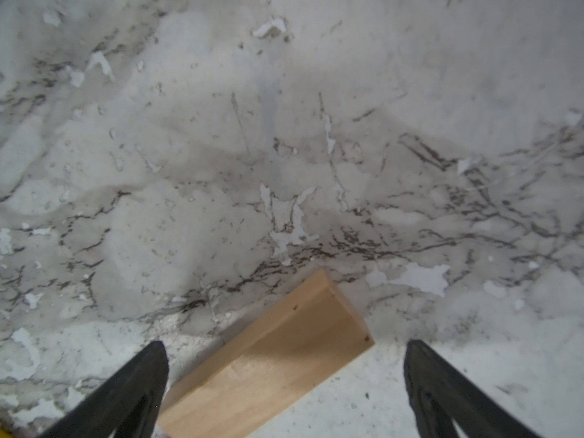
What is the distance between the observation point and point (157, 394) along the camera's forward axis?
9.0cm

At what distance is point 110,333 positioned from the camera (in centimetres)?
10.4

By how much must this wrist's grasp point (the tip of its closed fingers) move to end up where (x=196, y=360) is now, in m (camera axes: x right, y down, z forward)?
(-0.038, 0.009, 0.012)

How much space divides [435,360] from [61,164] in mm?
152

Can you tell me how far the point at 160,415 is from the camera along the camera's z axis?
0.10 metres

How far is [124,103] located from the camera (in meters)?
0.09

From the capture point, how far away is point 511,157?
0.308ft

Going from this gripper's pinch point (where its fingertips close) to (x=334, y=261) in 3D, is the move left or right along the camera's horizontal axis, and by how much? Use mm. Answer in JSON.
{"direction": "right", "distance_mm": 21}

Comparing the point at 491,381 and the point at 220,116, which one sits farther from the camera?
the point at 491,381

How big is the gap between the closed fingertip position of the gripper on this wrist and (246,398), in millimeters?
21

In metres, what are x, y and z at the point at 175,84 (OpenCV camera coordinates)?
(-0.042, -0.045, 0.085)

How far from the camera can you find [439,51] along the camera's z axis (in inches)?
3.38

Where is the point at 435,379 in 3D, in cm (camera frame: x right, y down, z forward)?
(4.7, 5.0, 8.4)

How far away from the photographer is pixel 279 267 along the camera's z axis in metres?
0.10

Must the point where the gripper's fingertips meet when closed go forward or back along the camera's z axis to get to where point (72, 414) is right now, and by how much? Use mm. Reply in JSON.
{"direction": "back", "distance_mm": 35}

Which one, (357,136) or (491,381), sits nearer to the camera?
(357,136)

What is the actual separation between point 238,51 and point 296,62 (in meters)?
0.02

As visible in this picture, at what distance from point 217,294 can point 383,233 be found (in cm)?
7.2

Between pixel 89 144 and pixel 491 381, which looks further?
pixel 491 381

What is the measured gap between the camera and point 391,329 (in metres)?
0.11

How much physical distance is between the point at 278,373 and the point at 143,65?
11.6cm

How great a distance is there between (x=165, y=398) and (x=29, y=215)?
0.296 ft

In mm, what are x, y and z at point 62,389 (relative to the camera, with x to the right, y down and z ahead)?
(-108, 75, 109)

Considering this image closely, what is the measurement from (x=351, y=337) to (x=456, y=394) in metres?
0.03

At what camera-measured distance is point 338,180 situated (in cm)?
9.4
